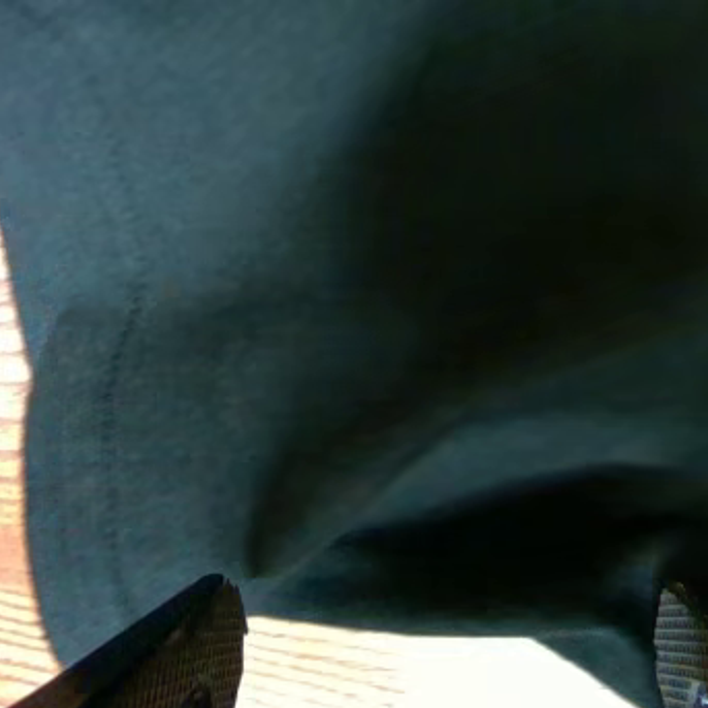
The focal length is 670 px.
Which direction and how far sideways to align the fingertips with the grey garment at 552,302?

1.5 centimetres to the right.

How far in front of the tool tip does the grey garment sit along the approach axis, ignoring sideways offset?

Approx. 2.3 centimetres.

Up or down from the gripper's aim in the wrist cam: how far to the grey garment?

3.9 centimetres up.

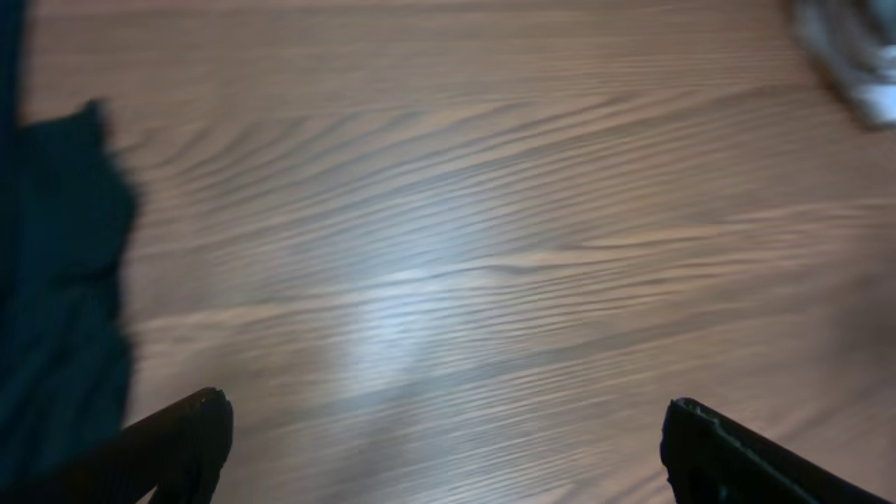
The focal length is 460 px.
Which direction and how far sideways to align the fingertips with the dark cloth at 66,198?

22.3 centimetres to the left.

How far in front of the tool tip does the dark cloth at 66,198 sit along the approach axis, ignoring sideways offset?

Approx. 17.7 centimetres.

